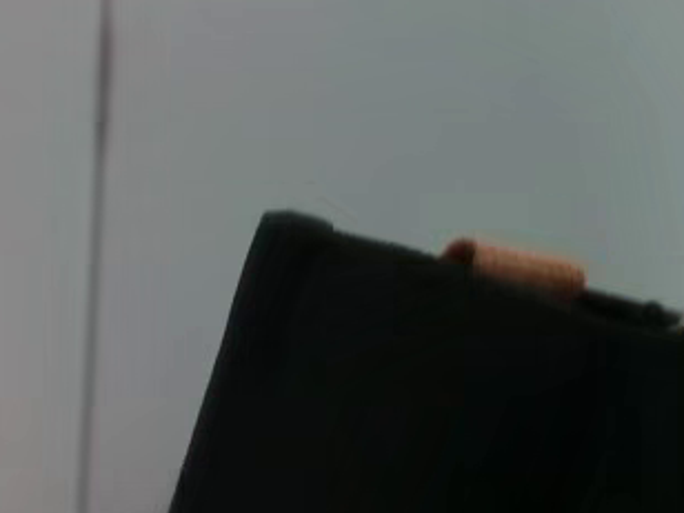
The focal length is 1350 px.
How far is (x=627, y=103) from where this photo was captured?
65.0 centimetres

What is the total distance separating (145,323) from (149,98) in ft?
0.304

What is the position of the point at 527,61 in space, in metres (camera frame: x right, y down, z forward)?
(0.085, -0.090, 0.612)

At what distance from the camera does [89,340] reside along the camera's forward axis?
553 millimetres

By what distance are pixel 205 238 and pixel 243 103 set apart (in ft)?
0.190

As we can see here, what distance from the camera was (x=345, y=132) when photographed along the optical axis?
1.887ft

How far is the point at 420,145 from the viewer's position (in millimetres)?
596

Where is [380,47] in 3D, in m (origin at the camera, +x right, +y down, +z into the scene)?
(0.016, -0.089, 0.573)

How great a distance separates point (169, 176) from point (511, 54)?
0.168 metres

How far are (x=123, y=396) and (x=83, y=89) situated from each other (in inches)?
5.06

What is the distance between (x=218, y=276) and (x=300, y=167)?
57mm

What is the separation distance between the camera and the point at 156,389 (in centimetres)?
57.3

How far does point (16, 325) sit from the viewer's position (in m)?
0.537

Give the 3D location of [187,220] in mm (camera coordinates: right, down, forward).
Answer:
(-62, -14, 554)

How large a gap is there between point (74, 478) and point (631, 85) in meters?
0.314

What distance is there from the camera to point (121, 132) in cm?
53.2

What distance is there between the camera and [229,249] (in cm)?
57.0

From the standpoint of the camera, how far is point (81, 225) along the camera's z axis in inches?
21.19
